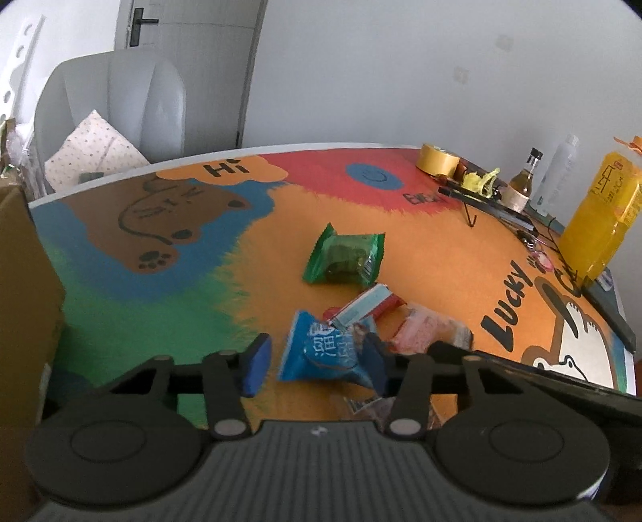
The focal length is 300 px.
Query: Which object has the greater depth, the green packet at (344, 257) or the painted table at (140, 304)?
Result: The green packet.
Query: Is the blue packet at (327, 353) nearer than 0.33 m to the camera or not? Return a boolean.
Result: True
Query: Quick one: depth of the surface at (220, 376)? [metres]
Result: 0.083 m.
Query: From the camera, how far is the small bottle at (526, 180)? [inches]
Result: 17.7 in.
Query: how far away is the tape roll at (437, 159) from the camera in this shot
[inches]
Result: 19.7 in.
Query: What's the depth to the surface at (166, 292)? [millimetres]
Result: 190 mm.
